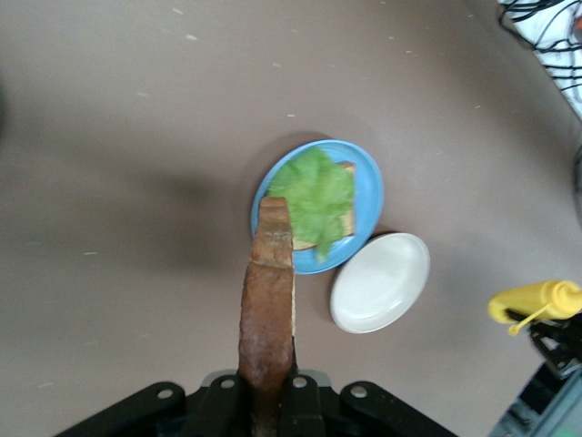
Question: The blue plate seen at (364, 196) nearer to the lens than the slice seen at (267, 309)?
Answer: no

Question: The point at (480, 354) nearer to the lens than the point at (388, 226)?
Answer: no

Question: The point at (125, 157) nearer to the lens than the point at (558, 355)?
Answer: yes

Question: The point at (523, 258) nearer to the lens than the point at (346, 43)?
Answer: no

